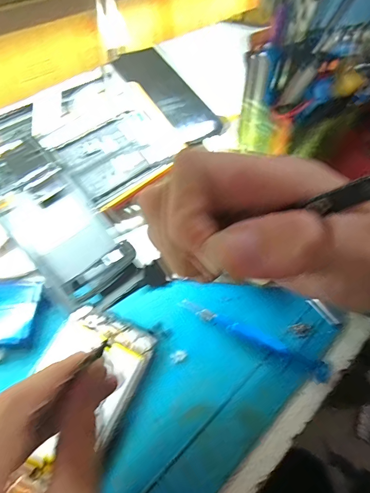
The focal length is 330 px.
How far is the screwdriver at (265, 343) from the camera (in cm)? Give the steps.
Edges: (186, 300), (329, 376)
True size across the view ≈ 12.8 cm
Apparent size = √((329 − 186)² + (376 − 300)²) = 162 px
Depth = focal length × true size ÷ apparent size = 330 × 12.8 ÷ 162 = 26.1 cm
